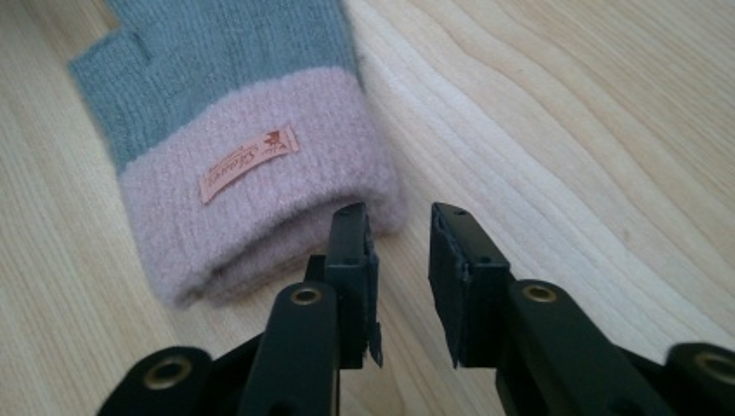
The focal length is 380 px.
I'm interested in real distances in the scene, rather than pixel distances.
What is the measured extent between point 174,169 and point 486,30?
0.448 feet

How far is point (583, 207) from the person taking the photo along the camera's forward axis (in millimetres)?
139

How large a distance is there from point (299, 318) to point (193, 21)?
15.0 centimetres

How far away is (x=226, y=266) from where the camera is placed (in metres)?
0.12

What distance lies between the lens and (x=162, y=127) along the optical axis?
5.64 inches

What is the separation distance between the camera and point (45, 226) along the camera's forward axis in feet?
0.47

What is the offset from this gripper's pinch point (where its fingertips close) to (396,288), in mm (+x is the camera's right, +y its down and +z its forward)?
(2, 20, 21)

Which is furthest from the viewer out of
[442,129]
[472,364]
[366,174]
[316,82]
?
[442,129]

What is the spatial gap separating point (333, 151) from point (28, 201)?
0.427 ft

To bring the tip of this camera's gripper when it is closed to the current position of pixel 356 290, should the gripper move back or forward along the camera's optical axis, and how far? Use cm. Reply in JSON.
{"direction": "back", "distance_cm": 3.9}

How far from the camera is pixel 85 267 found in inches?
5.50

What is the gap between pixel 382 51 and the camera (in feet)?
0.53

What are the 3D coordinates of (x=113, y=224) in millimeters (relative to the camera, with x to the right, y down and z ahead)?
(-97, 6, 144)

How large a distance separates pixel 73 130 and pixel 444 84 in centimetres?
15.6

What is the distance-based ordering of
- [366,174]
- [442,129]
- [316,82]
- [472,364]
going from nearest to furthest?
1. [472,364]
2. [366,174]
3. [316,82]
4. [442,129]

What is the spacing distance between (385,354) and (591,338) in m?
0.08

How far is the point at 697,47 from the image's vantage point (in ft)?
0.51

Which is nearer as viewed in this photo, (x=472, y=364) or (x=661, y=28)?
(x=472, y=364)

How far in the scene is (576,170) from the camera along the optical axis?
0.14m

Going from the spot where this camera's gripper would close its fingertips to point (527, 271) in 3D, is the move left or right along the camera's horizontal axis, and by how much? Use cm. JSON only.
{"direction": "right", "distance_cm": 4.9}

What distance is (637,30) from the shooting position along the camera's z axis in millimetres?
159

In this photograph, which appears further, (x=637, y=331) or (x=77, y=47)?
(x=77, y=47)

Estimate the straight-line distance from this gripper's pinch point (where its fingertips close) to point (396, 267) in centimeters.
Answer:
2.7

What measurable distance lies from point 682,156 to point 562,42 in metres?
0.07

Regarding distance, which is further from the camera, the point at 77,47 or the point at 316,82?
the point at 77,47

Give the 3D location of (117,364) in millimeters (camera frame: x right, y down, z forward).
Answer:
(-87, 54, 130)

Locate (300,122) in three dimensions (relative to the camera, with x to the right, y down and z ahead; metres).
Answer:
(-0.020, -0.027, 0.117)
